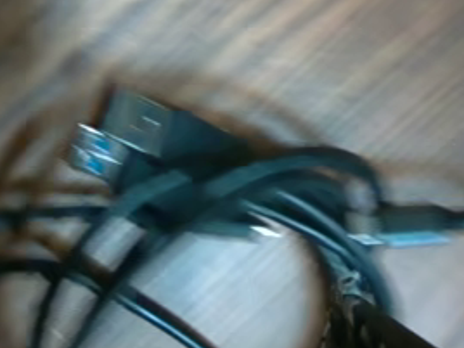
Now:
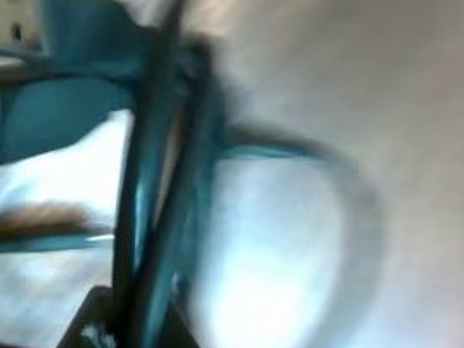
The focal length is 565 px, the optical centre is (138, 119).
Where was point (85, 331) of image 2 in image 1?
on the gripper
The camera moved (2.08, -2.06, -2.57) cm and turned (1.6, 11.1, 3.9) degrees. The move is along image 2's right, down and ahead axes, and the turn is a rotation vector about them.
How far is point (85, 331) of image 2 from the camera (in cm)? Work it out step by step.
In image 1: it moves with the camera, so can't triangulate
Estimated depth ~ 7.5 cm
